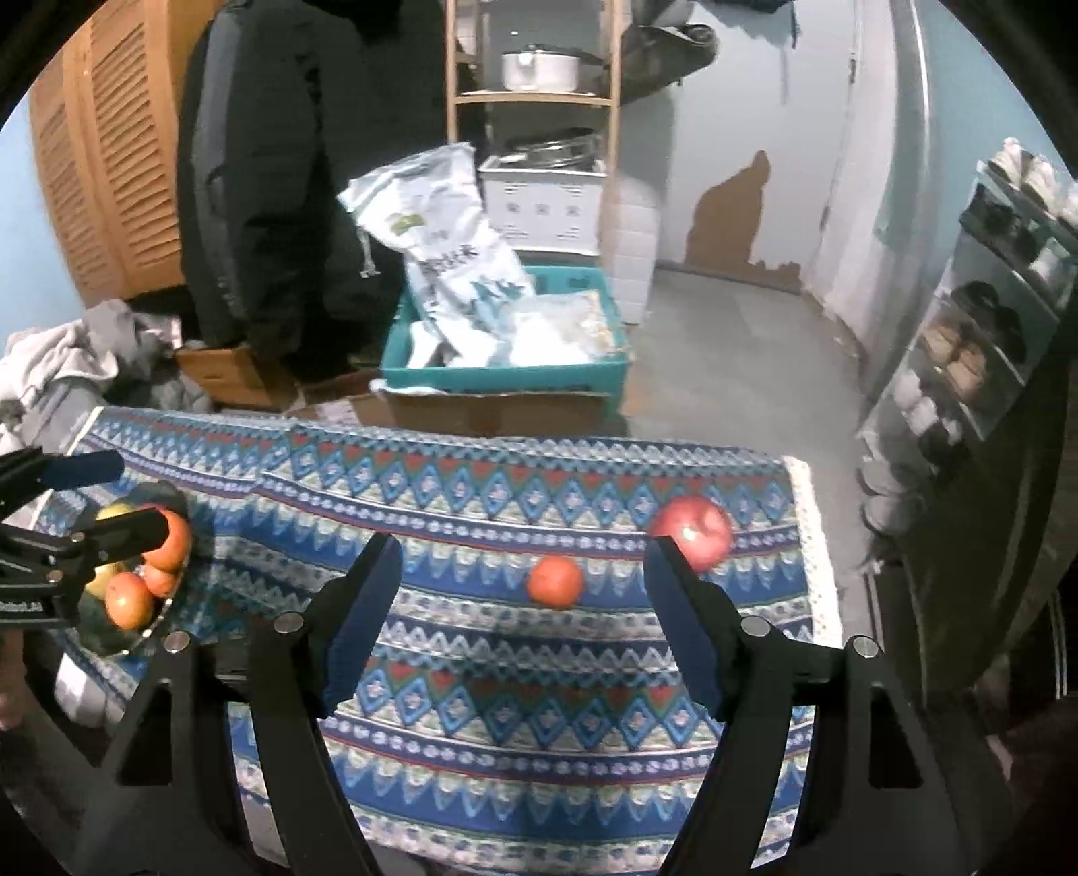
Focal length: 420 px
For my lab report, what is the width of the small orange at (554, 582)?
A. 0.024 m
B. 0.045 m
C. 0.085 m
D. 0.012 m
B.

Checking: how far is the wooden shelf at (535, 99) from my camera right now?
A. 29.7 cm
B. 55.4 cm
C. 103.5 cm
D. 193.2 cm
B.

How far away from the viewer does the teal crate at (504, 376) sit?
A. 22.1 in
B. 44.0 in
A.

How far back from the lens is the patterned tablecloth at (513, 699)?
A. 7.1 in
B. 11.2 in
B.

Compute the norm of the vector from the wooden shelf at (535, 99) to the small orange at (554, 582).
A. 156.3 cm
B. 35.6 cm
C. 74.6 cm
C.

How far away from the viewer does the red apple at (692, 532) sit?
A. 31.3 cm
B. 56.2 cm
A.

